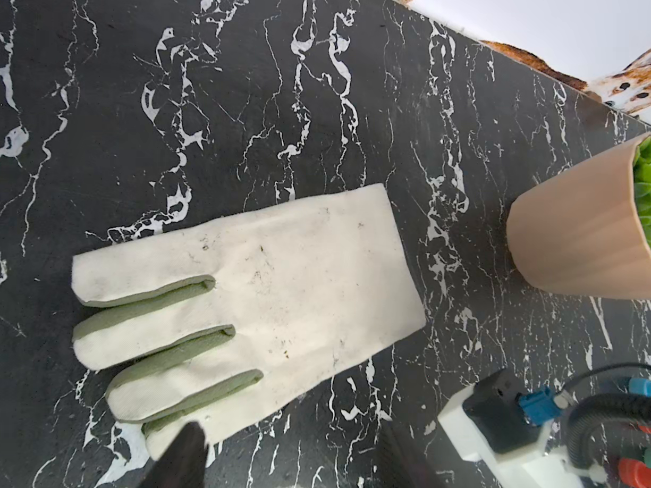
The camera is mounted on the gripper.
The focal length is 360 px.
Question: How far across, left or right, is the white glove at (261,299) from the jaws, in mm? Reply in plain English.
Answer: I'd say 24 millimeters left.

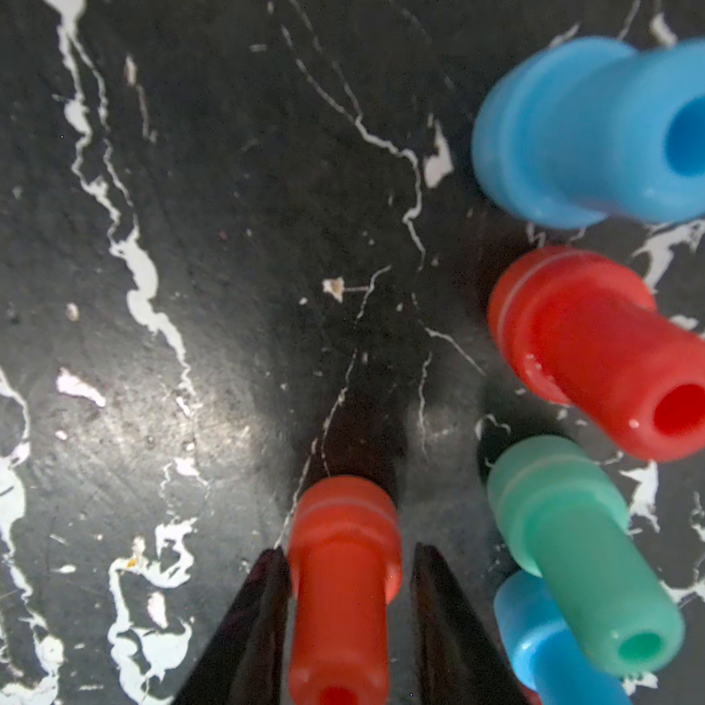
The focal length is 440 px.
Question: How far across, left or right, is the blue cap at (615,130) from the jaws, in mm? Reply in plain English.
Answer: I'd say 29 millimeters right.

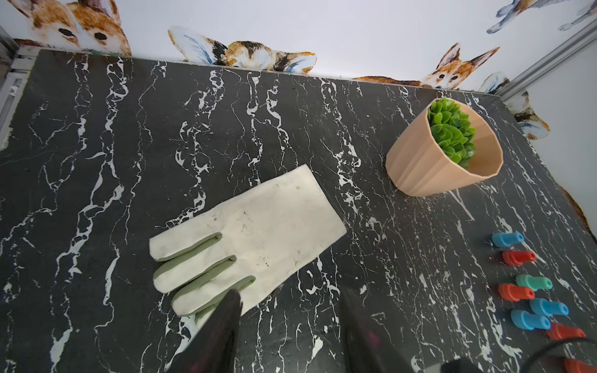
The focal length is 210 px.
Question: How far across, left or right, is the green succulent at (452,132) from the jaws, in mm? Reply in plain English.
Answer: I'd say 238 millimeters right.

